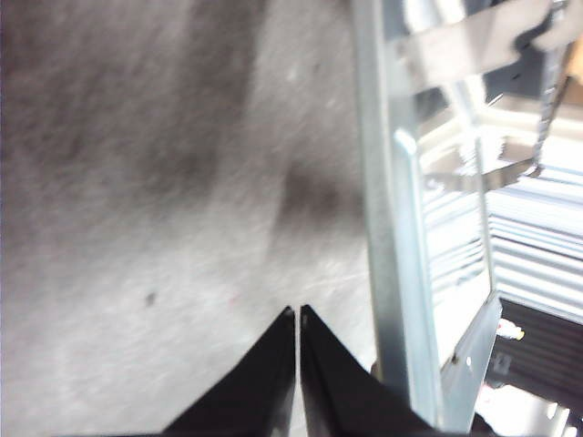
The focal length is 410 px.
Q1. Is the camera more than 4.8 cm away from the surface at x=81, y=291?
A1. yes

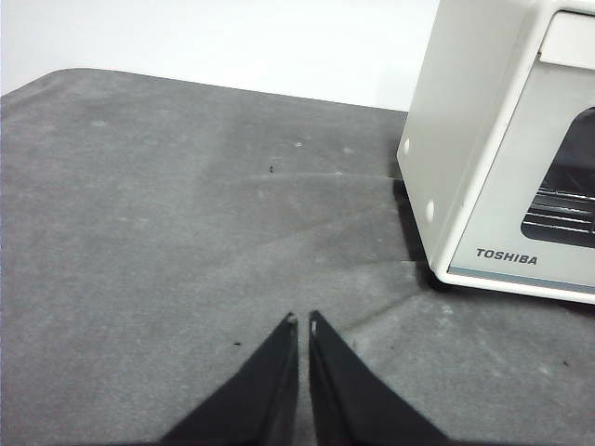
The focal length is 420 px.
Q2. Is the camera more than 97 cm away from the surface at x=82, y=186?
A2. no

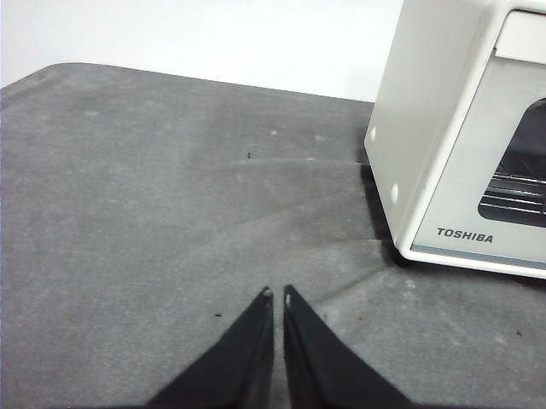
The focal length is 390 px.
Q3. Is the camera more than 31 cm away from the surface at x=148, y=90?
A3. yes

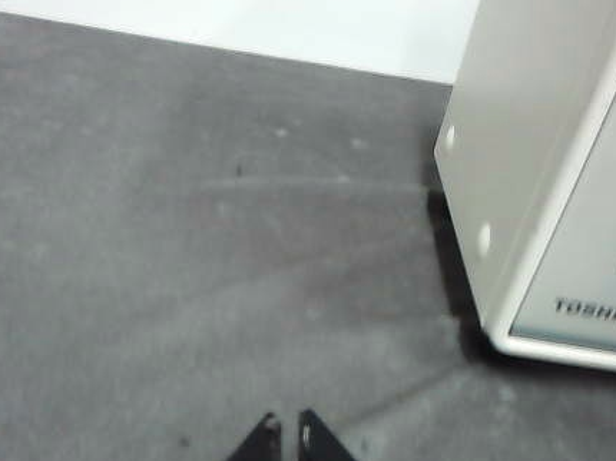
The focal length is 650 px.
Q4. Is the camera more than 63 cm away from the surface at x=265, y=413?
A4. no

